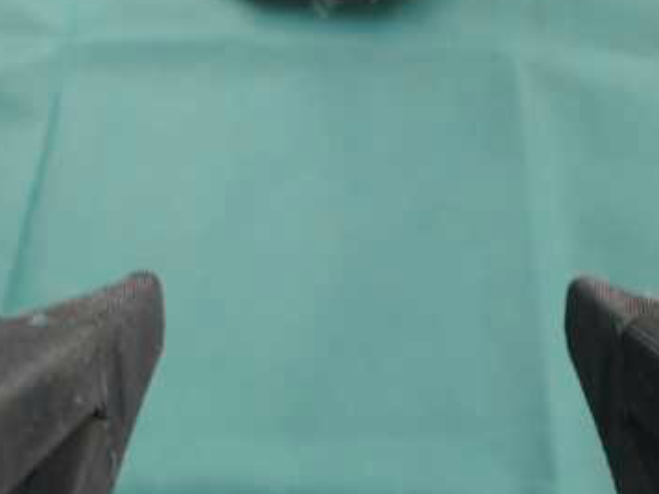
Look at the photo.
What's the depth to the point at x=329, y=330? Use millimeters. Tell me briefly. Seen from the camera, the point at x=329, y=330 lies at a depth of 511mm.
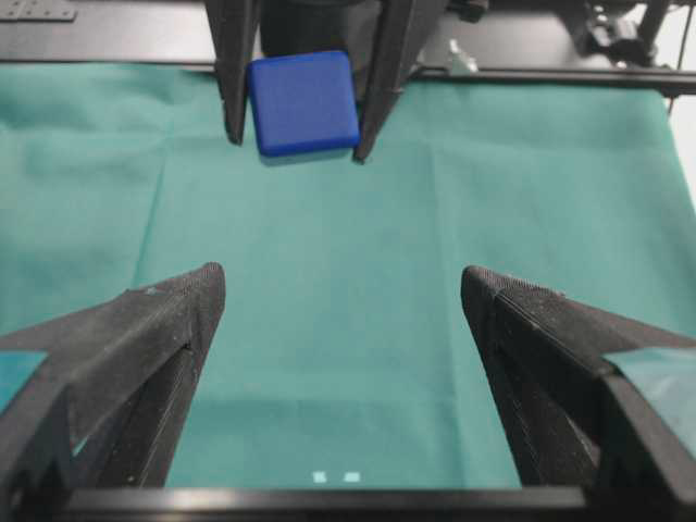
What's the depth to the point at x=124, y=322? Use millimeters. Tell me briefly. Seen from the camera, the point at x=124, y=322 lies at a depth of 115mm.
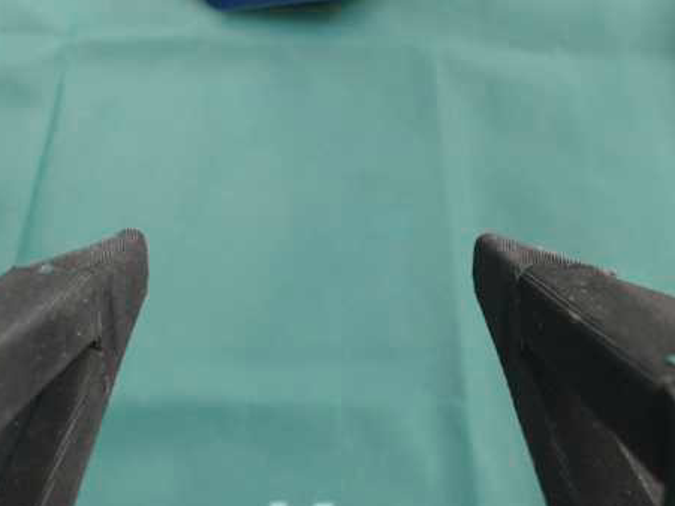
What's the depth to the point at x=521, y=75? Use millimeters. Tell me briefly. Seen from the camera, the point at x=521, y=75 lies at a depth of 612mm.
